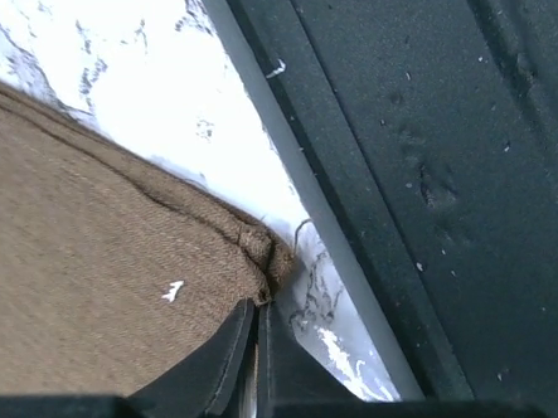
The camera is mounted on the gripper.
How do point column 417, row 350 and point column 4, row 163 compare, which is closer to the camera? Point column 417, row 350
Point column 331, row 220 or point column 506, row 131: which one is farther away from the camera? Point column 331, row 220
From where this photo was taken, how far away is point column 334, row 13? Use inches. Approximately 5.4 inches
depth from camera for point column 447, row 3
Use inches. Approximately 4.8 inches
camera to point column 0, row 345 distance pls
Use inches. Approximately 9.0 inches
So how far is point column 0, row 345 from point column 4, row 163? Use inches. Approximately 3.5 inches
